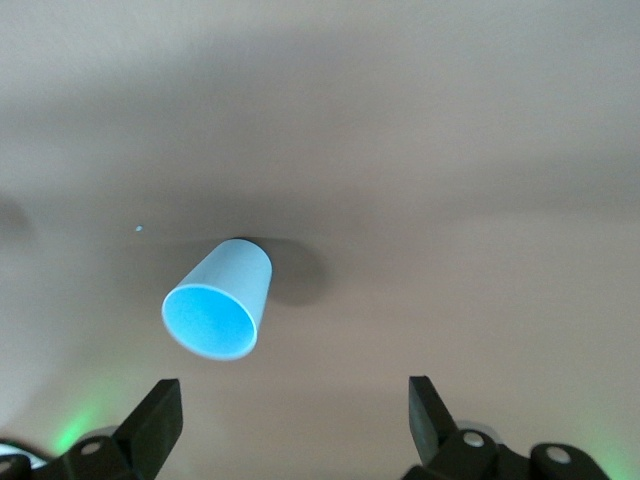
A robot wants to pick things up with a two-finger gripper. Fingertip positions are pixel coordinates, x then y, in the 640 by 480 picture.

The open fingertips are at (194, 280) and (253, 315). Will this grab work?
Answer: No

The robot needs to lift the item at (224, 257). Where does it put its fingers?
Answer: [[171, 271], [274, 325]]

